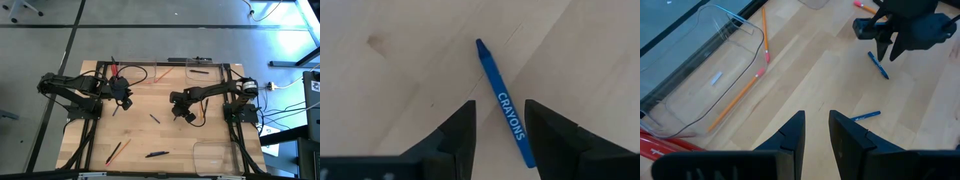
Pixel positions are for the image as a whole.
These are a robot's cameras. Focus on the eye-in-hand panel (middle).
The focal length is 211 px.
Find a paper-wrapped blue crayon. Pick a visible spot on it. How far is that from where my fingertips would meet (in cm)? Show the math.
Where the fingertips would meet: at (501, 111), depth: about 10.9 cm
Paper-wrapped blue crayon: at (503, 106), depth: about 12.9 cm
Forward = object depth - fingertip depth = 12.9 - 10.9 = 2.0 cm
Right of the fingertips: about 0.3 cm
Down from the fingertips: about 0.0 cm
Total distance = sqrt(forward^2 + right^2 + down^2) = sqrt(2.0^2 + 0.3^2 + 0.0^2) = 2.0 cm
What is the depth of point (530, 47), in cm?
13.6
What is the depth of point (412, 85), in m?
0.139
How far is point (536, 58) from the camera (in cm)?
13.6
